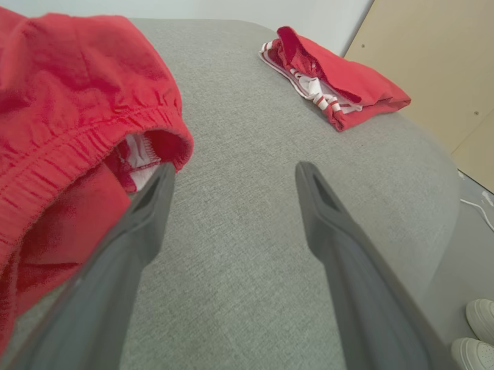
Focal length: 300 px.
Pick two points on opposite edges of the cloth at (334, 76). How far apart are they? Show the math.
Real size ≈ 16.5 cm
Edges: (281, 27), (375, 114)
Size in pixels = √((375 - 281)² + (114 - 27)²) = 128 px
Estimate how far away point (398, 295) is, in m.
0.059
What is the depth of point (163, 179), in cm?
10.0
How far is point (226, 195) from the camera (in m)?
0.218
